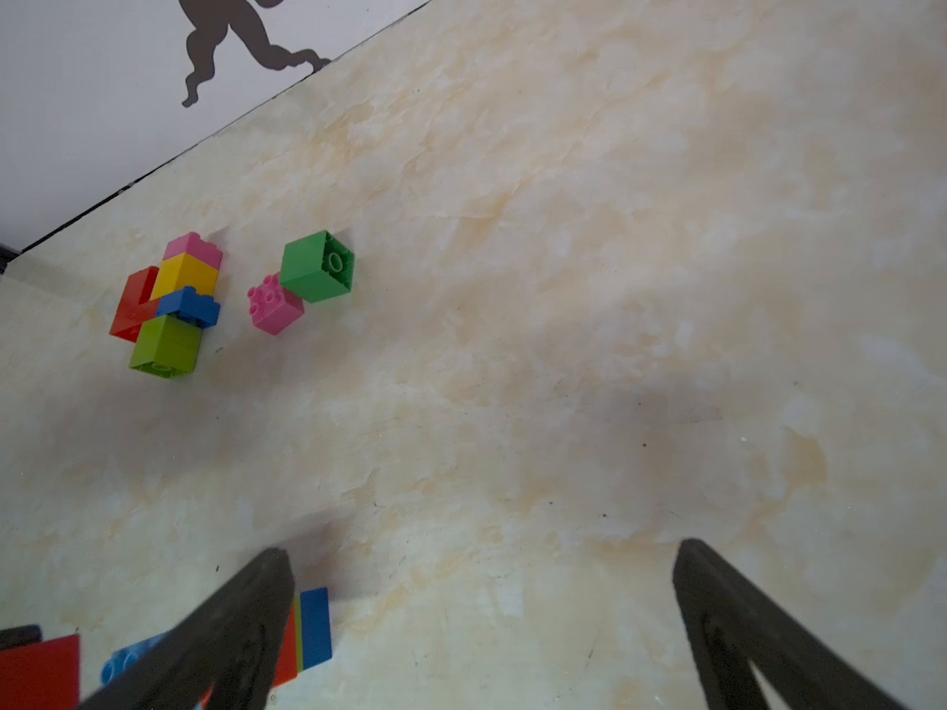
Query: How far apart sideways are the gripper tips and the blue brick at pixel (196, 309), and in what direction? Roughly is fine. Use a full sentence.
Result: To line the gripper up with the blue brick at pixel (196, 309), it needs to move 10 in to the left.
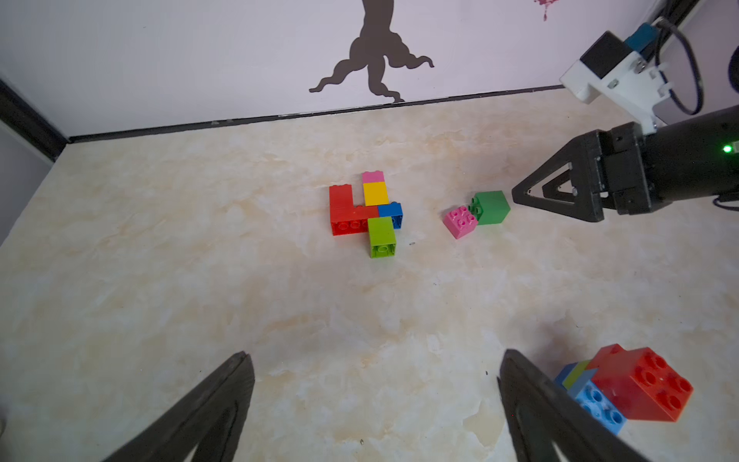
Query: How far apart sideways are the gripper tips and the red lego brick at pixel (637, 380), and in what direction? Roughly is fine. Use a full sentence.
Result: To line the gripper up with the red lego brick at pixel (637, 380), it needs to move 8 in to the right.
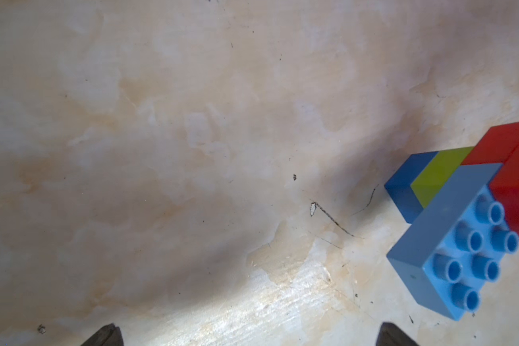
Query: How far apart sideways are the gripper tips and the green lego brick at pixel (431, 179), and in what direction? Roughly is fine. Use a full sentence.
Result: To line the gripper up with the green lego brick at pixel (431, 179), it needs to move 4 in to the right.
